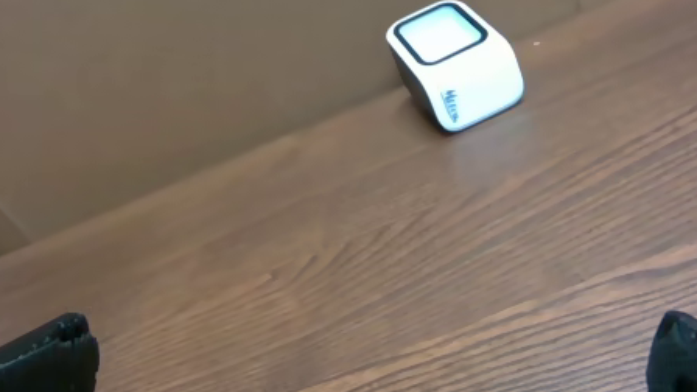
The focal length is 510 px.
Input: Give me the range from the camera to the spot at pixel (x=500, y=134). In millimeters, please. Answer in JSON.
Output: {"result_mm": 446}
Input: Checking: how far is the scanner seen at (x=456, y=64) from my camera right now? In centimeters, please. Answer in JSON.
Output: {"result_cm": 45.3}
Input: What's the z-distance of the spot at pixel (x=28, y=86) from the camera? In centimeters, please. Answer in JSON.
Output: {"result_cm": 60.3}
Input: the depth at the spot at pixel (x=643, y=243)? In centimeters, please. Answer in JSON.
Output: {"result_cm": 29.9}
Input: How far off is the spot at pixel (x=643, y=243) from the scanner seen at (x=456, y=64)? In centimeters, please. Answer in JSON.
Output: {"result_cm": 22.6}
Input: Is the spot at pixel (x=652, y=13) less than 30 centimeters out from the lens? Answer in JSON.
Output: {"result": false}
